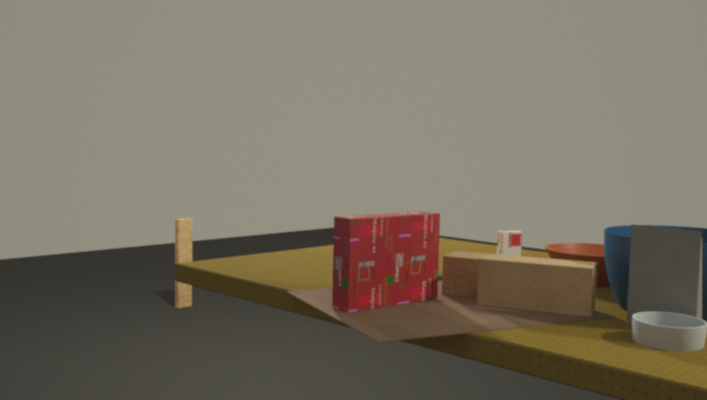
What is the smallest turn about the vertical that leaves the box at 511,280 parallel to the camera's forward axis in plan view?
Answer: Around 67 deg
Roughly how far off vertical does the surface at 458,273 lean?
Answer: Around 0 deg
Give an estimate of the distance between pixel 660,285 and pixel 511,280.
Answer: Around 0.171 meters
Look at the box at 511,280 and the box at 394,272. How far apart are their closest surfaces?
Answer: Around 0.055 meters
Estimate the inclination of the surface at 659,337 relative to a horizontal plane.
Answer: Around 86 deg
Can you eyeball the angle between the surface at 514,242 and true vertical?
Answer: Around 0 deg
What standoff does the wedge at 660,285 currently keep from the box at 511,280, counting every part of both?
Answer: Around 0.040 meters
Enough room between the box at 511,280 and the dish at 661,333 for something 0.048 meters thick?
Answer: Yes
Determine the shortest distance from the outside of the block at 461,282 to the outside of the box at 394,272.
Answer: Around 0.025 meters
